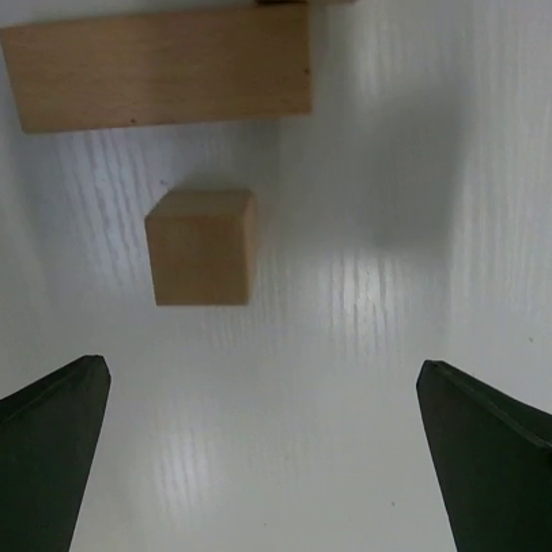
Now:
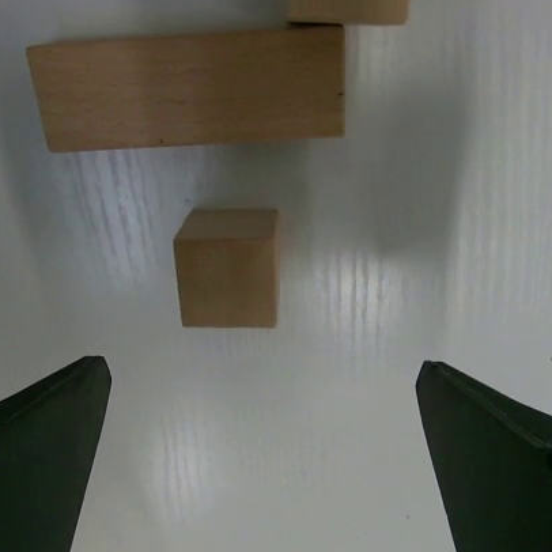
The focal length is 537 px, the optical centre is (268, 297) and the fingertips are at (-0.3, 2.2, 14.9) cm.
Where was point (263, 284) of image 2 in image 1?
[233, 259]
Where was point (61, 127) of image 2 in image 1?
[34, 108]
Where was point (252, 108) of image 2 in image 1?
[220, 86]
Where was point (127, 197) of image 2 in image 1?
[103, 180]
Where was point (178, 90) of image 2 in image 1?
[148, 69]
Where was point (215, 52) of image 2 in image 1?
[183, 31]
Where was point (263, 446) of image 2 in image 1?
[253, 440]
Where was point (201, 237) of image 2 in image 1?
[172, 214]
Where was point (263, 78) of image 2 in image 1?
[230, 56]
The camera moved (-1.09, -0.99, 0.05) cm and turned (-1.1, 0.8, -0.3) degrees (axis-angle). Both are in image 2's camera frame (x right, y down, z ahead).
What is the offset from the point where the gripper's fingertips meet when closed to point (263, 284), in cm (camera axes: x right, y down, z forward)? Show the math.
Match in image 1: (233, 259)
Lens distortion: small
With the camera's turn undone = (233, 259) rotated by (1.1, -0.8, 0.3) degrees = (226, 248)
Parallax in x = 226 - 263 = -37 px
Pixels from centre = 226 - 268 = -42 px
Depth = (focal length * move right - pixels from centre * move ahead) / parallax = (537 * (-1.09) - (-42) * 0.05) / (-37) = (-585.33 - (-2.1)) / (-37) = -583.23 / (-37) = 15.8 cm
Right of the camera = (x - centre x) * depth / focal length = (263 - 268) * 15.8 / 537 = -0.1 cm
Down from the camera = (y - centre y) * depth / focal length = (284 - 297) * 15.8 / 537 = -0.4 cm
From the fingertips = (right, down, depth) - fingertips = (-0.1, -0.4, 15.8) - (-0.3, 2.2, 14.9) = (0.2, -2.6, 0.9) cm
Between the fingers? no
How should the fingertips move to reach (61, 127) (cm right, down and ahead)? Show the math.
Match in image 1: (34, 108)
Lens distortion: small
With the camera's turn undone = (34, 108) rotated by (1.1, -0.8, 0.3) degrees = (24, 94)
Parallax in x = 24 - 61 = -37 px
Pixels from centre = 24 - 268 = -244 px
Depth = (focal length * move right - pixels from centre * move ahead) / parallax = (537 * (-1.09) - (-244) * 0.05) / (-37) = (-585.33 - (-12.2)) / (-37) = -573.13 / (-37) = 15.5 cm
Right of the camera = (x - centre x) * depth / focal length = (61 - 268) * 15.5 / 537 = -6.0 cm
Down from the camera = (y - centre y) * depth / focal length = (127 - 297) * 15.5 / 537 = -4.9 cm
From the fingertips = (right, down, depth) - fingertips = (-6.0, -4.9, 15.5) - (-0.3, 2.2, 14.9) = (-5.7, -7.1, 0.6) cm
Between the fingers? no
